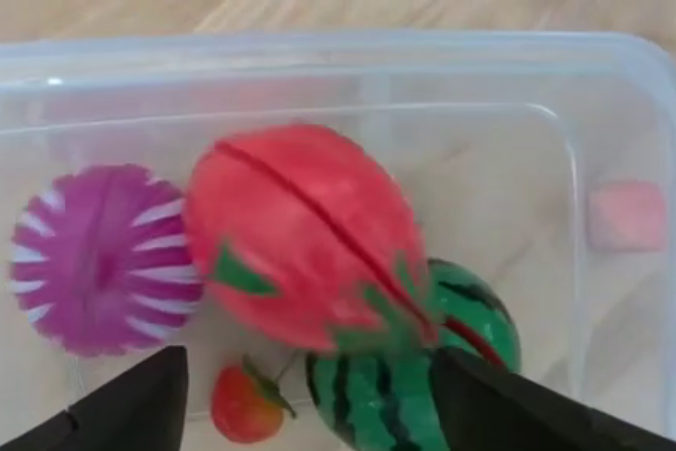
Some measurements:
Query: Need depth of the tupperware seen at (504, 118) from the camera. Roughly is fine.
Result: That's 19 centimetres.
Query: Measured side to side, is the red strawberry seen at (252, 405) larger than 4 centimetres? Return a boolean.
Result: False
